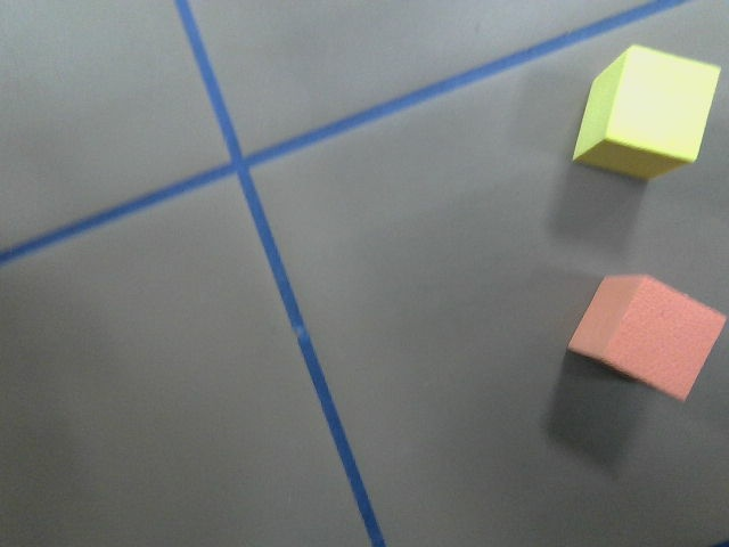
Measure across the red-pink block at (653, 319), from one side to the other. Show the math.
Actual size ≈ 6.2 cm
Edge pixels: (626, 373), (671, 287)
Size in pixels = sqrt((671 - 626)^2 + (373 - 287)^2) = 97 px
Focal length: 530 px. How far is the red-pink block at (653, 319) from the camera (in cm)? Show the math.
Distance from the camera = focal length * actual size / size in pixels = 530 * 6.2 / 97 = 33.9 cm
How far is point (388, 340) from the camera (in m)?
0.401
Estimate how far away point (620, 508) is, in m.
0.395
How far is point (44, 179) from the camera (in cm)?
40.8
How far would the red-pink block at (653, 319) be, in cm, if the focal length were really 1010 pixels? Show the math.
Distance from the camera = focal length * actual size / size in pixels = 1010 * 6.2 / 97 = 64.6 cm
